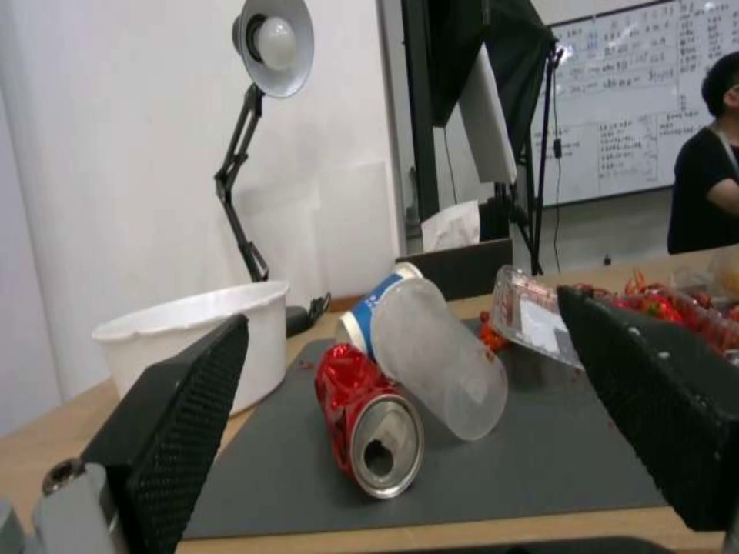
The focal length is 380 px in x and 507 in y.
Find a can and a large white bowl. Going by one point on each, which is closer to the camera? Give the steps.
Can: at (376, 429), depth ≈ 25.1 cm
Large white bowl: at (139, 339), depth ≈ 36.6 cm
Compare the depths: 25.1 < 36.6
Answer: can
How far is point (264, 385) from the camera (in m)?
0.439
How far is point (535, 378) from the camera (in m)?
0.375
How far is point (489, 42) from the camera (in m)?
1.254
